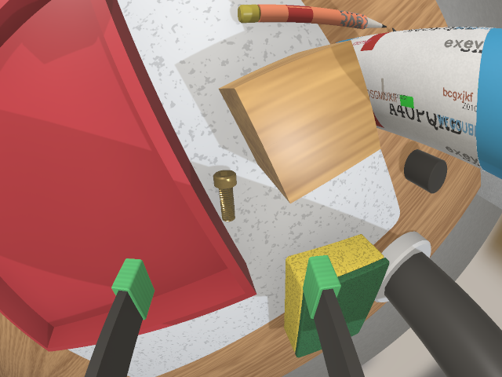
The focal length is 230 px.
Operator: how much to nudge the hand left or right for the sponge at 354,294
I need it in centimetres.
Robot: Looks like 9.0 cm to the right.
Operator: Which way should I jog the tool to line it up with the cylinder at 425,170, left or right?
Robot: right
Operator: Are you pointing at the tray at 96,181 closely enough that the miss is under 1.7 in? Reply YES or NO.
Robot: NO
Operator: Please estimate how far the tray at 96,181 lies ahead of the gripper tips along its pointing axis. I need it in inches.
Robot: 1.0 in along the approach axis.
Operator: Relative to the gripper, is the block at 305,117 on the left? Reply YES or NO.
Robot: NO
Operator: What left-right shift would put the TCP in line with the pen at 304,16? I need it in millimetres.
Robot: Best guess: 42 mm to the right.
